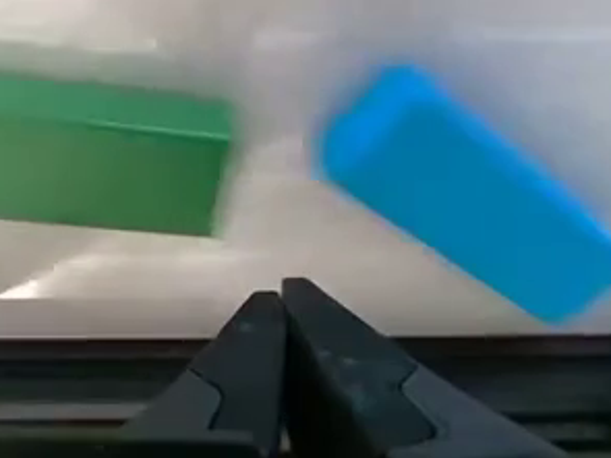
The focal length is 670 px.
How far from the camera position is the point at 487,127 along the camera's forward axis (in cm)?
14.2

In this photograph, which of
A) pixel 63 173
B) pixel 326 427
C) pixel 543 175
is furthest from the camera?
pixel 543 175

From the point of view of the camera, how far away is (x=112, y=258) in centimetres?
14.8

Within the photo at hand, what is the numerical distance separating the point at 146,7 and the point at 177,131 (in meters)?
0.02

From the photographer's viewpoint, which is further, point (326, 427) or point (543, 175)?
point (543, 175)

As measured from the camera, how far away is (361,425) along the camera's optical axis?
0.222ft

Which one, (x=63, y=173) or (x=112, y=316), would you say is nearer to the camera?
(x=63, y=173)

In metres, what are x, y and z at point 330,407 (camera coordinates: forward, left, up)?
(0.077, -0.002, -0.020)

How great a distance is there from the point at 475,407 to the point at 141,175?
0.232ft

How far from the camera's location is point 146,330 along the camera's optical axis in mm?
164

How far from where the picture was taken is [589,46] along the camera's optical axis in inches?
5.31

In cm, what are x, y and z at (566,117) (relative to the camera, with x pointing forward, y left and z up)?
(14.5, -5.2, 2.3)

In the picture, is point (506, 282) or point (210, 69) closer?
point (210, 69)

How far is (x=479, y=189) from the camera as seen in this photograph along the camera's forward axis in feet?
0.45

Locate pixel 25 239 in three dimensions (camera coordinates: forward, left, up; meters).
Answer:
(0.140, 0.062, -0.002)

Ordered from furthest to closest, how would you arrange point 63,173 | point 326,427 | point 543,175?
point 543,175, point 63,173, point 326,427

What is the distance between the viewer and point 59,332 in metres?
0.16

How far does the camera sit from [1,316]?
15.4 centimetres

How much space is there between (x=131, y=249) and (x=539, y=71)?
9.1cm

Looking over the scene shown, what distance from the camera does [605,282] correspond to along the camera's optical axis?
0.519ft

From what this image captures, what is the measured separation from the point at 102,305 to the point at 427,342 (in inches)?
3.20

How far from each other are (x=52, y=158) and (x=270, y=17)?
0.150ft

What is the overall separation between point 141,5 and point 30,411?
0.10 meters
